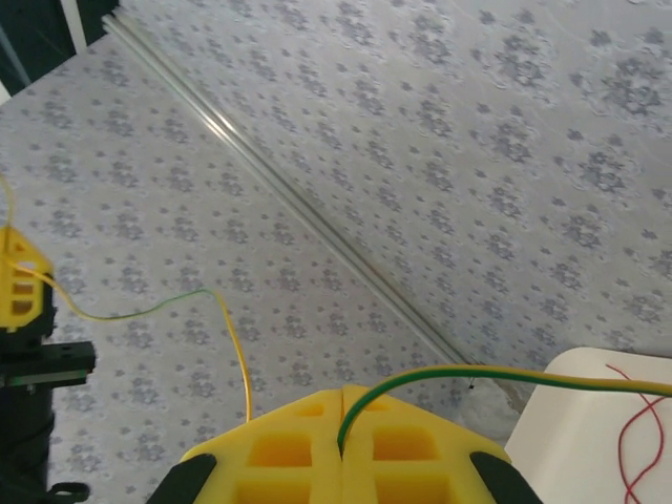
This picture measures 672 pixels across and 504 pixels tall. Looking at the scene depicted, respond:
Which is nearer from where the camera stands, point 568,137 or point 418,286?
point 568,137

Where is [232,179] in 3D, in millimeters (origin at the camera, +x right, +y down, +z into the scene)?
(-189, -133, 740)

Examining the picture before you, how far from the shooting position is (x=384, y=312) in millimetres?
837

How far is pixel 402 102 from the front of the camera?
1.510 feet

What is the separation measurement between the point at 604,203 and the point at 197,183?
0.600 metres

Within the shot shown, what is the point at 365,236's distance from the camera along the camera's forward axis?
2.483ft

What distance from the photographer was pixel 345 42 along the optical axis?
0.444 m

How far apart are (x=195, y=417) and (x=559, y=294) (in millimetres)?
579

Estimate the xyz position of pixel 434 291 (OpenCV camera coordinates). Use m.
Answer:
(0.178, 0.071, 0.753)

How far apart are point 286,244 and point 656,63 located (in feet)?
1.932

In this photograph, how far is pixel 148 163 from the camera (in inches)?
26.89

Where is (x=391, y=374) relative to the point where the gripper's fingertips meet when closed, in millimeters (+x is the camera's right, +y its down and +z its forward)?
(107, 210, 732)

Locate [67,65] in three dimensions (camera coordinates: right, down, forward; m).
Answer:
(-0.431, -0.299, 0.649)

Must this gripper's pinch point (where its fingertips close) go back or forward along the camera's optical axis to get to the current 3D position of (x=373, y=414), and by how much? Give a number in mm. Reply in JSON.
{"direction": "back", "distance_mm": 17}

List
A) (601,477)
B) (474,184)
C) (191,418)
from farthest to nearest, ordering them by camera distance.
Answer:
(191,418), (601,477), (474,184)

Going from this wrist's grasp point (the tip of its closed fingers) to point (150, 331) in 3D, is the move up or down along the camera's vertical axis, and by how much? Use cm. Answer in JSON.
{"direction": "down", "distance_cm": 9.0}

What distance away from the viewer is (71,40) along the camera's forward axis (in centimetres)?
244.7

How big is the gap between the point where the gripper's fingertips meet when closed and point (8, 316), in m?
0.245

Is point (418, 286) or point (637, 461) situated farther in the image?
point (418, 286)

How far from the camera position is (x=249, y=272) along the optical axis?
73.2cm

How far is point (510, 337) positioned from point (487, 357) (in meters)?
0.134

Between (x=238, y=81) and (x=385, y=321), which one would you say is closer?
(x=238, y=81)

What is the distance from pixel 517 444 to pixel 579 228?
0.329 meters

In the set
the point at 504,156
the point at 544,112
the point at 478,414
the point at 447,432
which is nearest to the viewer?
the point at 447,432

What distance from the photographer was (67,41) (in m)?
2.544

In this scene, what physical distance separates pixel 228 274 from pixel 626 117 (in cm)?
59.3

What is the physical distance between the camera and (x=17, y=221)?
1.954 feet
